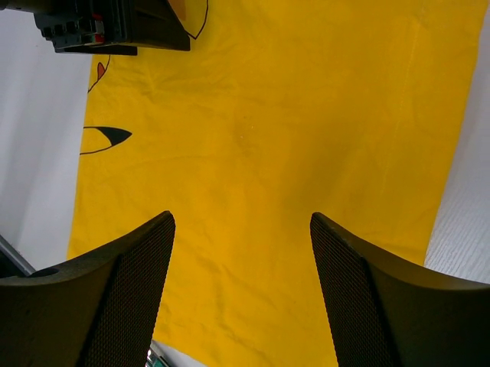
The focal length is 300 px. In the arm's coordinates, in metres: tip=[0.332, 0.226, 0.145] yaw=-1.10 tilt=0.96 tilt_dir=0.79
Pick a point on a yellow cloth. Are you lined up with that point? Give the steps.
Yellow cloth: pixel (302, 107)
Where the gripper would land if lowered straight down: (300, 206)
Offset right in the picture: about 0.002 m
Offset up in the picture: about 0.085 m
Picture right, in the arm's axes = (cos(yaw), sin(yaw)) = (cos(-1.10), sin(-1.10)) = (0.454, -0.891)
Picture up, in the arm's axes = (-sin(yaw), cos(yaw)) = (0.891, 0.454)
Move = offset right * picture right + offset up * picture up = 0.002 * (0.454, -0.891) + 0.085 * (0.891, 0.454) = (0.077, 0.037) m
Goal = tip + move = (0.332, 0.226) + (0.077, 0.037) = (0.409, 0.263) m
Distance to move = sqrt(0.077^2 + 0.037^2) = 0.085 m
Lined up (within 0.02 m)? 0.085 >= 0.02, so no
